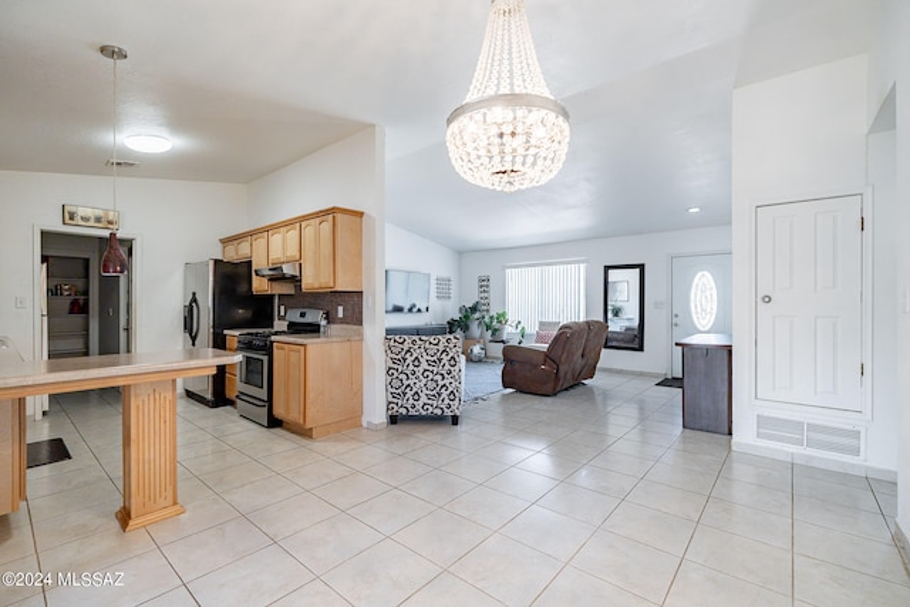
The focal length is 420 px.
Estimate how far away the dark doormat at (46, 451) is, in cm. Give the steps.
Edges: (26, 461), (69, 451)
Physical size ≈ 35.1 cm
Size in pixels = √((69 − 26)² + (461 − 451)²) = 44 px
Distance from the camera = focal length × physical size ÷ size in pixels = 420 × 35.1 ÷ 44 = 335.0 cm
